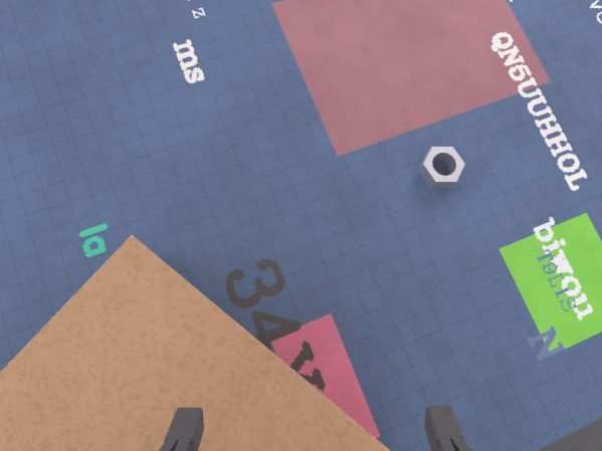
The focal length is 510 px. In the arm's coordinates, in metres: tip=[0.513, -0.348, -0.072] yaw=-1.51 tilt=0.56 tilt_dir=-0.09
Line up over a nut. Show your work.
Nut: at (446, 158)
Where the gripper would land: (308, 408)
Gap right in the picture: about 0.076 m
Gap up in the picture: about 0.118 m
Picture right, in the arm's axes = (cos(yaw), sin(yaw)) = (cos(-1.51), sin(-1.51)) = (0.061, -0.998)
Picture up, in the arm's axes = (-sin(yaw), cos(yaw)) = (0.998, 0.061)
Move = gap right * picture right + gap up * picture up = 0.076 * (0.061, -0.998) + 0.118 * (0.998, 0.061) = (0.122, -0.069) m
New position = tip + move = (0.513, -0.348) + (0.122, -0.069) = (0.635, -0.417) m
Length of the move = sqrt(0.122^2 + (-0.069)^2) = 0.140 m
Lined up before moving (within 0.02 m)? 0.140 >= 0.02, so no
